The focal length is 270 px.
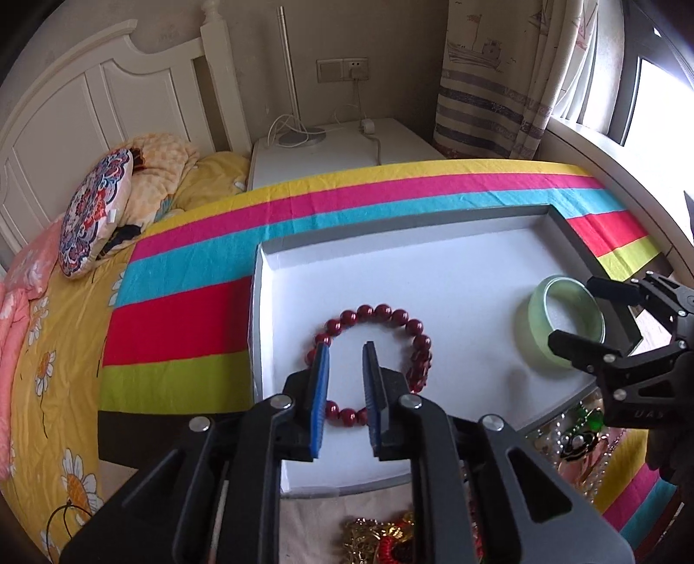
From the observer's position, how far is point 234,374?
16.2 centimetres

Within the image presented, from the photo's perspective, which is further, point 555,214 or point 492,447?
point 555,214

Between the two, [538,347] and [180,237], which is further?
[180,237]

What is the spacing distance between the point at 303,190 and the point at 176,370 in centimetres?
22.5

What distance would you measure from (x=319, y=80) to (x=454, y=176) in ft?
2.289

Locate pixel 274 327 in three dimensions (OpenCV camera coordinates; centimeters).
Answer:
(-4.9, 2.9, 17.8)

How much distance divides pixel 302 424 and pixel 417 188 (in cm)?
27.4

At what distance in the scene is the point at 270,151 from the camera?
700mm

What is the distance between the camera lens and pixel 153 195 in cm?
53.2

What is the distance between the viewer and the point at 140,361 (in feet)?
0.549

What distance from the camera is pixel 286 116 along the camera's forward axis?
2.301ft

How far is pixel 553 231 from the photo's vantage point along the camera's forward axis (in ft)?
0.696

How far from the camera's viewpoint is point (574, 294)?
16.5 cm

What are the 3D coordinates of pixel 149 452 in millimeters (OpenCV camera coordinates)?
(-139, 118, 123)

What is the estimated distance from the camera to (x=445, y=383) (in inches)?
5.79

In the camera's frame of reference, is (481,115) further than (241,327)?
Yes

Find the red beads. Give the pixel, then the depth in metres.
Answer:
(415, 327), 0.166 metres

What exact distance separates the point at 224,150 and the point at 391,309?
881 mm
